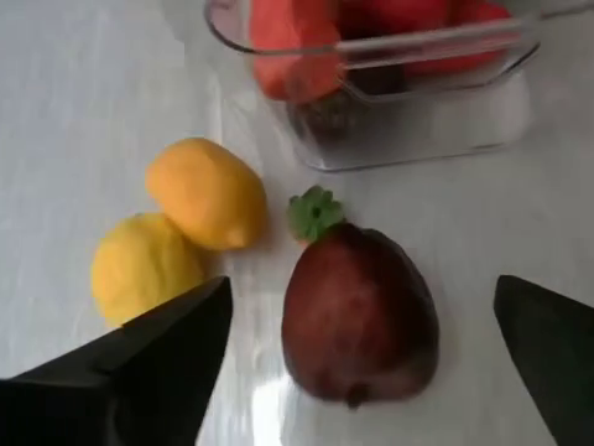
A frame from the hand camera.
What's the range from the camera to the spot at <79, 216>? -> Roughly 0.263 m.
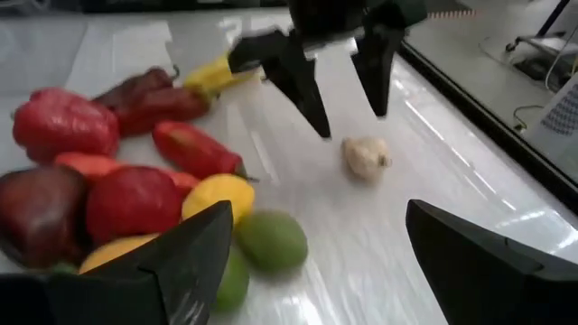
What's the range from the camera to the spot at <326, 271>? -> Roughly 0.254 m.
